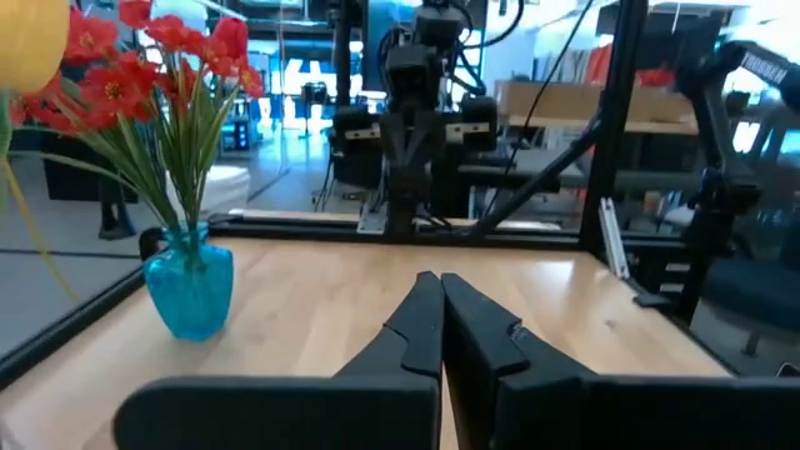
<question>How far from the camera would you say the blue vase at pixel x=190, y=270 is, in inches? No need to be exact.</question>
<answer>17 in</answer>
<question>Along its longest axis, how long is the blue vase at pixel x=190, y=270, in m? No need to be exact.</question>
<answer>0.13 m</answer>
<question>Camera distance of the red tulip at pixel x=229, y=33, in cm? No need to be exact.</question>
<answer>36 cm</answer>
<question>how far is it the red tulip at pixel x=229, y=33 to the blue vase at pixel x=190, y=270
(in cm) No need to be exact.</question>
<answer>24 cm</answer>
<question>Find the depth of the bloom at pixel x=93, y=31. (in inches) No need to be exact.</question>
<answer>12 in</answer>
